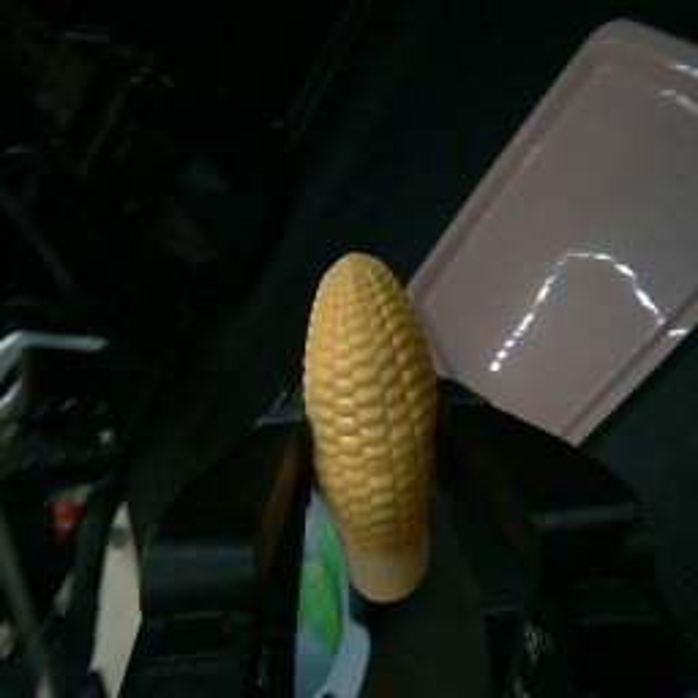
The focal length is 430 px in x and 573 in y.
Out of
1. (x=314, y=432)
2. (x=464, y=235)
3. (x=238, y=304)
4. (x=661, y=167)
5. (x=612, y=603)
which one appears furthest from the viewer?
(x=238, y=304)

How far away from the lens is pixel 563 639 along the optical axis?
67mm

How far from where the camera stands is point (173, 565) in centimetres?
7.1

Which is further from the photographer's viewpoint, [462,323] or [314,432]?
[462,323]

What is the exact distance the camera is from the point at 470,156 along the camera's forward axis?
1.163ft

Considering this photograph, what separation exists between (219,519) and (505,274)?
11.05 inches

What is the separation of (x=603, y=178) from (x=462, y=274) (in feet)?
0.343

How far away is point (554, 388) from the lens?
275mm

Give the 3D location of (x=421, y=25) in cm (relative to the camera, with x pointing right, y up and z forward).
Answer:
(7.3, 24.4, 42.6)

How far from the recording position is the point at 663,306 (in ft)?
0.811

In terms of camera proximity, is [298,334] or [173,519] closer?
[173,519]

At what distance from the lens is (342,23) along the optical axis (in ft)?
1.673

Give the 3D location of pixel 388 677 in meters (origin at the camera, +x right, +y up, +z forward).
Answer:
(0.029, -0.176, 0.305)

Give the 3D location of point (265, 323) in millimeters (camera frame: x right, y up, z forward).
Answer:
(-93, 23, 481)

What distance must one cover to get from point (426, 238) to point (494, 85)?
4.33 inches

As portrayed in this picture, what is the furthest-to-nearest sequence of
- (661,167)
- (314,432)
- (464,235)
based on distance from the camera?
1. (464,235)
2. (661,167)
3. (314,432)

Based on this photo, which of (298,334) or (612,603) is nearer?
(612,603)

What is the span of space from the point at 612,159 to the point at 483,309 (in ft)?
0.363

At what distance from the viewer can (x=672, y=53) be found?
27.3cm

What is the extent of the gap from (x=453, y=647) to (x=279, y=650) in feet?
0.734

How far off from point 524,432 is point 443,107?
340 mm

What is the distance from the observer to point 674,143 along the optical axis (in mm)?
262

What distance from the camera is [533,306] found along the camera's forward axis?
29.4 cm
